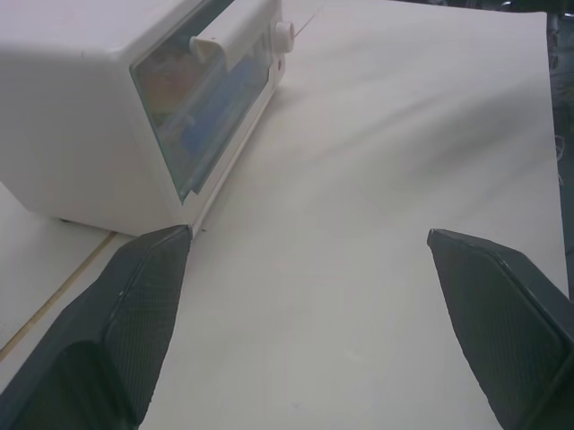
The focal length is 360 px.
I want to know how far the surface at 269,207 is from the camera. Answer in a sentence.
I'd say 33.9 cm.
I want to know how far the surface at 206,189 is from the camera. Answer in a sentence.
I'd say 31.2 cm.
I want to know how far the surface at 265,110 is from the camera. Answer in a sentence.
I'd say 44.6 cm.
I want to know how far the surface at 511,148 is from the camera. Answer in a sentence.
I'd say 37.3 cm.
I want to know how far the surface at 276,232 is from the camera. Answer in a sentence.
I'd say 32.0 cm.
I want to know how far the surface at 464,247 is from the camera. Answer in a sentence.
I'd say 8.3 cm.
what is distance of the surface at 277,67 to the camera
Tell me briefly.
About 42.1 cm from the camera.
